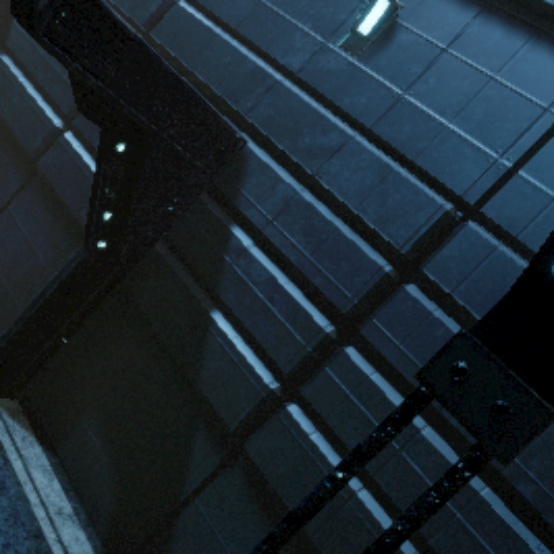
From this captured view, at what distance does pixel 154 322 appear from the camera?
8.69 m

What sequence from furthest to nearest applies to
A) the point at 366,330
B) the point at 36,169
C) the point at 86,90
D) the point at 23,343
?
1. the point at 36,169
2. the point at 23,343
3. the point at 366,330
4. the point at 86,90

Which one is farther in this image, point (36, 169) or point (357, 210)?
point (36, 169)

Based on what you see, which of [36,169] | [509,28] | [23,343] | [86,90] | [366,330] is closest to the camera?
[86,90]

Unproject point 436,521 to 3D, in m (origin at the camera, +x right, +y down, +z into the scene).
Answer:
(1.47, 2.30, 6.70)

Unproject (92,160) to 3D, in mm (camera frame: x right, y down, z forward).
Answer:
(-2944, -1857, 10121)

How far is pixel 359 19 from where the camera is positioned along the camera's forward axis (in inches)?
347

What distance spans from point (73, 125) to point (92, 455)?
5.21m

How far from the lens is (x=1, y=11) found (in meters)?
12.3

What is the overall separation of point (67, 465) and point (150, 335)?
6.83 ft

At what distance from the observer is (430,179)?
320 inches

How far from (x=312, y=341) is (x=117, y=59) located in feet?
12.4

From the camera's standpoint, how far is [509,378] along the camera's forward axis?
2.30 meters

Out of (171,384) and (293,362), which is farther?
(171,384)

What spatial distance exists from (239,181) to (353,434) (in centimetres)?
353

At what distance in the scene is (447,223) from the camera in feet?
24.7

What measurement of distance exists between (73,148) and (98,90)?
3.80m

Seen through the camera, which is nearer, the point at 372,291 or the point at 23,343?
the point at 372,291

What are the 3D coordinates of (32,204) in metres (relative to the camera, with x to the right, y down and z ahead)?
(-4.11, -1.23, 10.63)

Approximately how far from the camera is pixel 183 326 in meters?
8.48

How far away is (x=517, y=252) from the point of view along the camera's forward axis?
7489mm

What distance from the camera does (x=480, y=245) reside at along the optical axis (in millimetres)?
7235

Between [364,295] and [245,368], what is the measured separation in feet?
5.38
